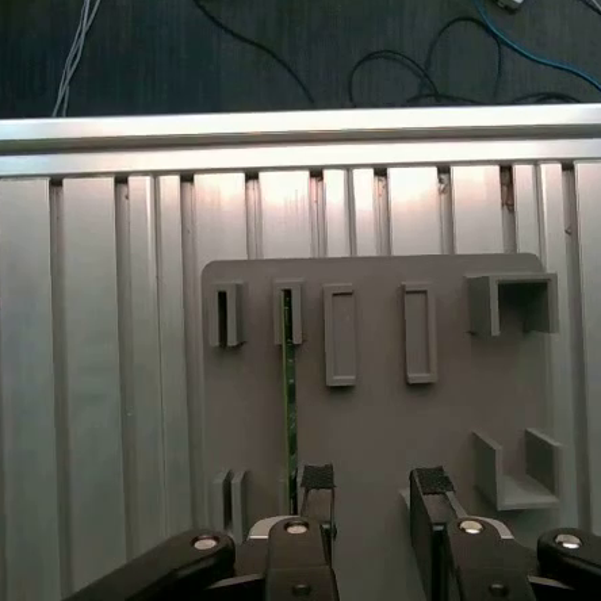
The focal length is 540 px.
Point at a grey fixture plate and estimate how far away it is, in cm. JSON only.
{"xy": [450, 427], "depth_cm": 32.2}
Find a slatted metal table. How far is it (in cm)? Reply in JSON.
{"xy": [43, 356], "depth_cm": 32.2}
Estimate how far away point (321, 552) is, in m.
0.100
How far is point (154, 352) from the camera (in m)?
0.325
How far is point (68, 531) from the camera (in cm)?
31.8
